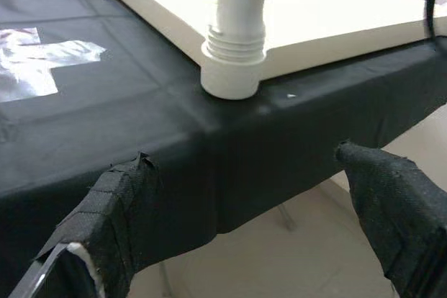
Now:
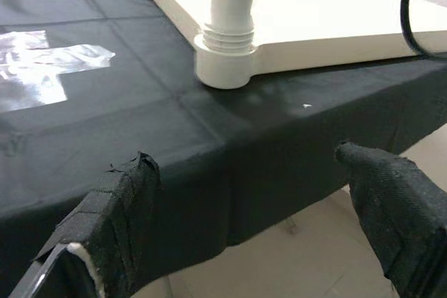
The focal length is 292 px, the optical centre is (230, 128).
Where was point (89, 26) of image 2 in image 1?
[81, 23]
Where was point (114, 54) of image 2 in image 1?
[104, 49]
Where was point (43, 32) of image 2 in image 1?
[35, 29]
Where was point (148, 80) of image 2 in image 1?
[138, 73]
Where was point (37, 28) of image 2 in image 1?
[28, 25]
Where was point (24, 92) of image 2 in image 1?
[16, 85]
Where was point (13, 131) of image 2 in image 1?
[5, 120]
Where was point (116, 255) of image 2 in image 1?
on the gripper
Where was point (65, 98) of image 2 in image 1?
[56, 90]
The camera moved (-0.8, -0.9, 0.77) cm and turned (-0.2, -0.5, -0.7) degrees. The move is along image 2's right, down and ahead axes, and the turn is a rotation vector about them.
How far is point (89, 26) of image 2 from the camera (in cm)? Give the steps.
In image 1: (81, 23)
Lens distortion: small
With the camera's turn undone = (81, 23) rotated by (0.2, 0.5, 0.7) degrees = (85, 21)
Parallax in y = 21 − 26 = -5 px, too small to triangulate
Depth ≈ 30.3 cm
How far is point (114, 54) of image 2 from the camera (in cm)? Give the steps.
In image 1: (104, 49)
Lens distortion: small
With the camera's turn undone = (104, 49) rotated by (0.2, 0.5, 0.7) degrees = (108, 47)
Parallax in y = 47 − 54 = -7 px, too small to triangulate
Depth ≈ 26.4 cm
